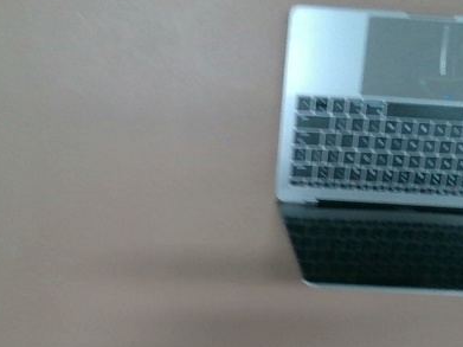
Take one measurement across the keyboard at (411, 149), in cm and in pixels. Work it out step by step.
True span ≈ 9.9 cm
Edge pixels: (409, 192), (415, 105)
Apparent span = √((415 − 409)² + (192 − 105)²) = 87 px
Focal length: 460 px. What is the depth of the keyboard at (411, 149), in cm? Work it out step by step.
Distance from the camera = focal length × true span / apparent span = 460 × 9.9 / 87 = 52.3 cm
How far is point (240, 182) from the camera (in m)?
0.534
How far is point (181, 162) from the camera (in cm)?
52.8
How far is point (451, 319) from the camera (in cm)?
57.4
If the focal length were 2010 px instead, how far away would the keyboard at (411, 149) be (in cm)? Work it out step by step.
Distance from the camera = focal length × true span / apparent span = 2010 × 9.9 / 87 = 228.7 cm
